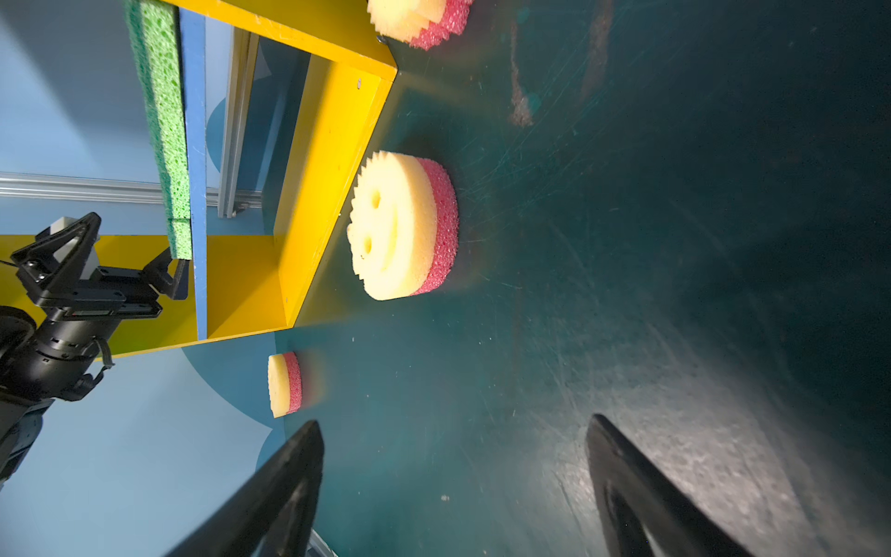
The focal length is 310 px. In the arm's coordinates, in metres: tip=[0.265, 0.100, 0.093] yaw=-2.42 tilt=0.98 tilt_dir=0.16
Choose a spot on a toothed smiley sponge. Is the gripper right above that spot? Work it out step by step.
Toothed smiley sponge: at (403, 215)
Spot straight below the gripper: (587, 365)
Error right in the picture ≈ -0.100 m
Error up in the picture ≈ 0.073 m
Picture right, in the arm's axes = (cos(yaw), sin(yaw)) = (cos(-2.42), sin(-2.42)) = (-0.751, -0.661)
Picture up, in the arm's axes = (-sin(yaw), cos(yaw)) = (0.661, -0.751)
Move = error right * picture right + error up * picture up = -0.100 * (-0.751, -0.661) + 0.073 * (0.661, -0.751) = (0.123, 0.011) m
New position = tip + move = (0.265, 0.100) + (0.123, 0.011) = (0.388, 0.111) m
Length of the move = sqrt(0.123^2 + 0.011^2) = 0.123 m
Lined up (within 0.02 m)? 0.123 >= 0.02, so no
